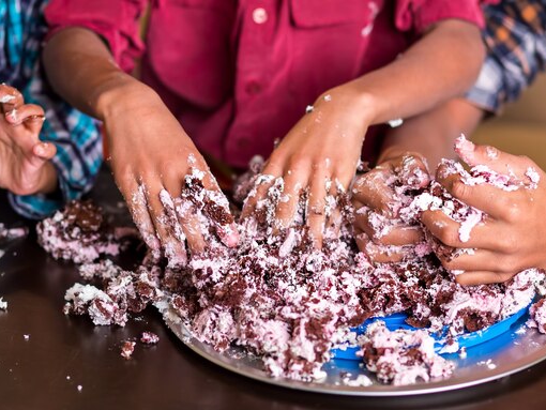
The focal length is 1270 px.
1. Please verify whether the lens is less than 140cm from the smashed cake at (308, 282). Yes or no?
yes
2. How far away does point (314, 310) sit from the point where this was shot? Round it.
96cm
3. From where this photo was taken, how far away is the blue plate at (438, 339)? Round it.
96cm
